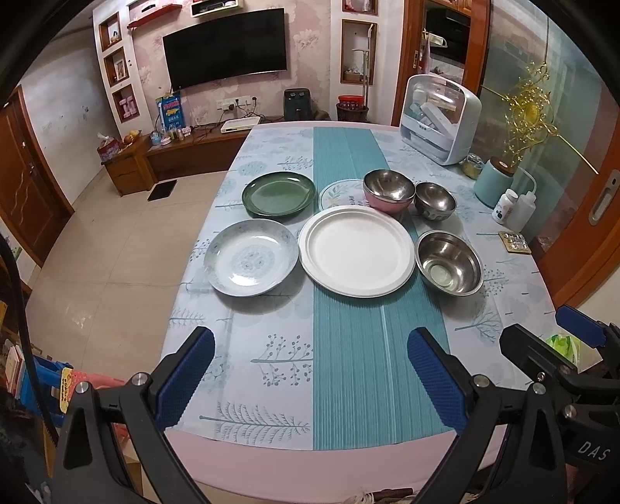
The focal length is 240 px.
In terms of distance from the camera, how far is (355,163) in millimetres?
650

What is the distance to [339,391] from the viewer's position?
0.986 ft

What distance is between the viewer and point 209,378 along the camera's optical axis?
30.8 centimetres

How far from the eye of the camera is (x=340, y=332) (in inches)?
13.99

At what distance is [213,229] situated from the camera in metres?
0.496

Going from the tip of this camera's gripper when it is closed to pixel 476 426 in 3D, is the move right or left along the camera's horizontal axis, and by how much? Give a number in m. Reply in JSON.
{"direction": "right", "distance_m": 0.049}

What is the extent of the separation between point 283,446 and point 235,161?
0.724 meters

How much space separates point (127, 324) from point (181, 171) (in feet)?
4.797

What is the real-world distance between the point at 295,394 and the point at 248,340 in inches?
4.32

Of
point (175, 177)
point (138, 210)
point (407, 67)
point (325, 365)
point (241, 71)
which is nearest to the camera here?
point (325, 365)

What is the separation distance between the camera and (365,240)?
462 mm

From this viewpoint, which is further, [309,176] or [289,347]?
[309,176]

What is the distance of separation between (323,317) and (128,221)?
2.073 metres

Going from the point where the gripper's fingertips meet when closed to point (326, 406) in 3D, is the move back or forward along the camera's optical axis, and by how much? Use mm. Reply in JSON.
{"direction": "forward", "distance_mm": 157}

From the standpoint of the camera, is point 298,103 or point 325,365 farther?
point 298,103

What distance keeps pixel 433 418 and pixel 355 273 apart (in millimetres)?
279

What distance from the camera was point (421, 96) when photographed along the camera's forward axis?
0.595 meters

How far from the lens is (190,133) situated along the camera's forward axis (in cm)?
179.9

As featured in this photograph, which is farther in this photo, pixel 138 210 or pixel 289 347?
pixel 138 210

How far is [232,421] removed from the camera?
0.887 ft

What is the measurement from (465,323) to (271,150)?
2.331ft

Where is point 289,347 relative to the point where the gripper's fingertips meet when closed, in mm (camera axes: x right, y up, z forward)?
(-29, -93, 211)

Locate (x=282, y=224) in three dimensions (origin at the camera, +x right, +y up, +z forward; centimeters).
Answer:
(-5.1, 7.3, 45.4)

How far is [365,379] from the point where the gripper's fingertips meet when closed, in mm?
238

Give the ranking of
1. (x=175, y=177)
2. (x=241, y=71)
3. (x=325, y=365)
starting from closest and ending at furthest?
1. (x=325, y=365)
2. (x=241, y=71)
3. (x=175, y=177)

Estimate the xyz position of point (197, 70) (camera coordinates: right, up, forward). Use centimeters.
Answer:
(-95.0, 162.8, 136.9)

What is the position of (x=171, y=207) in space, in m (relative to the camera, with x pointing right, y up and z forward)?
(-1.134, 0.449, 1.699)
